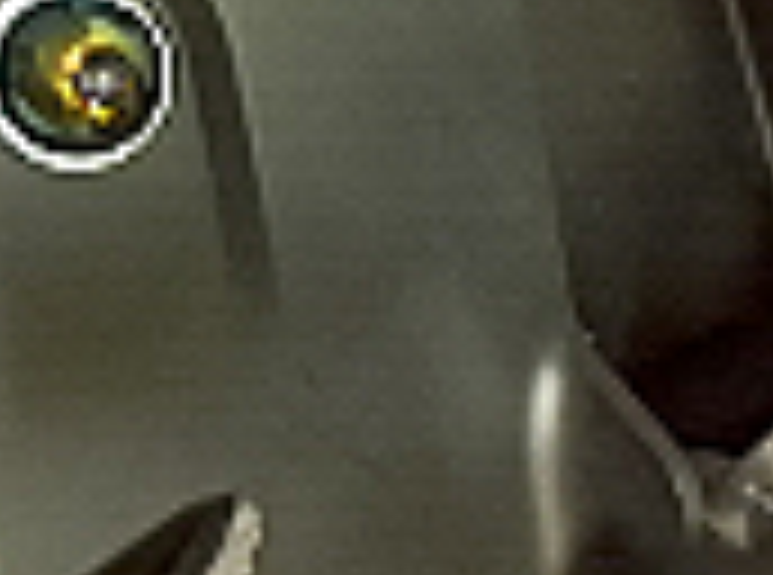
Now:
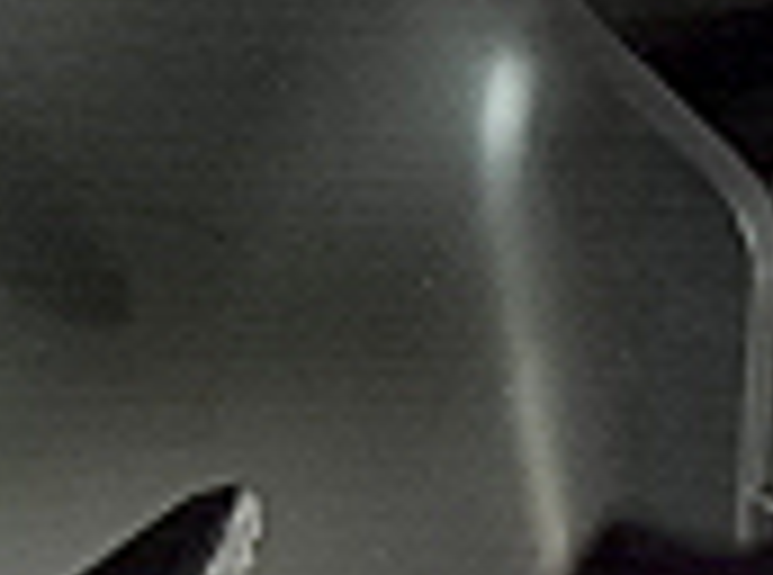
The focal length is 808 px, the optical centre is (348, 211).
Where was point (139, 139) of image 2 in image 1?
[360, 425]
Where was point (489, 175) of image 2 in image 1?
[536, 445]
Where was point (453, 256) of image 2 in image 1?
[514, 492]
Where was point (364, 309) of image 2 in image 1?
[463, 521]
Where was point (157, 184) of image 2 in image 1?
[366, 448]
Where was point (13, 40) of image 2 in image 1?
[312, 379]
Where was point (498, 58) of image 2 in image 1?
[542, 378]
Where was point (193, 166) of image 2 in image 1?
[383, 439]
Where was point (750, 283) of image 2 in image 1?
[683, 521]
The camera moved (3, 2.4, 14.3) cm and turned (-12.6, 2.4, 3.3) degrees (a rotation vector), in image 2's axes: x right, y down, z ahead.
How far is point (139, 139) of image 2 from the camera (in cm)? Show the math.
Match in image 1: (360, 425)
Lens distortion: small
With the camera's turn undone = (360, 425) rotated by (12.6, -2.4, -3.3) degrees = (333, 243)
Parallax in x = 333 - 139 = 194 px
Pixels from centre = 333 - 348 = -15 px
Depth = (focal length · move right - pixels from centre · move ahead) / parallax = (808 · 3 - (-15) · 14.3) / 194 = (2424 - (-214.5)) / 194 = 2638.5 / 194 = 13.6 cm
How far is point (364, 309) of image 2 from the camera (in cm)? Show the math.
Match in image 1: (463, 521)
Lens distortion: small
With the camera's turn undone = (463, 521) rotated by (12.6, -2.4, -3.3) degrees = (435, 324)
Parallax in x = 435 - 364 = 71 px
Pixels from centre = 435 - 348 = 87 px
Depth = (focal length · move right - pixels from centre · move ahead) / parallax = (808 · 3 - 87 · 14.3) / 71 = (2424 - 1244.1) / 71 = 1179.9 / 71 = 16.6 cm
